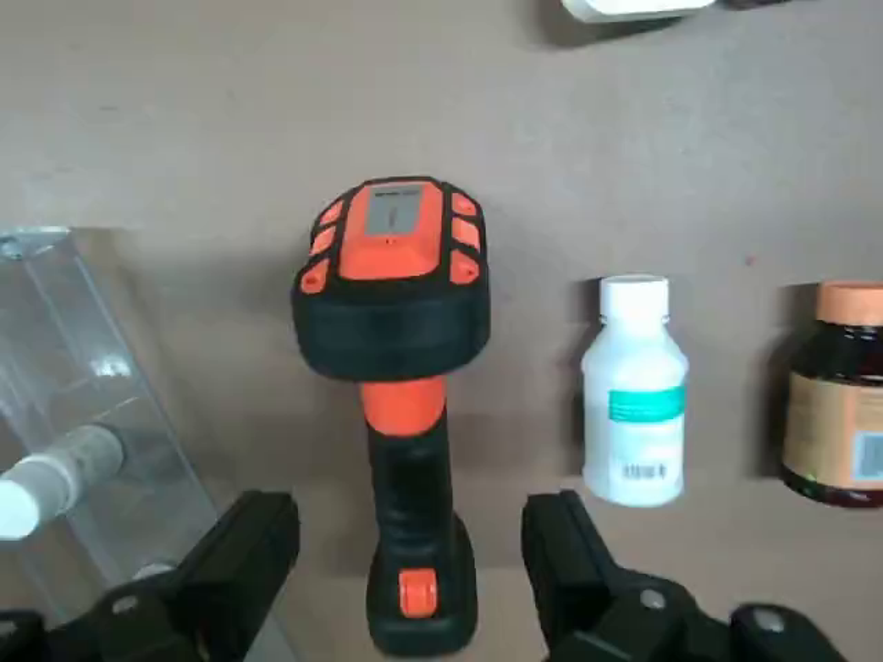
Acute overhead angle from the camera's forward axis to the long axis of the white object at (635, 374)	4°
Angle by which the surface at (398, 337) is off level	1°
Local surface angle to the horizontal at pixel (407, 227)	66°
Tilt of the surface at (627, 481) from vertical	67°
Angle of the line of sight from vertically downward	13°
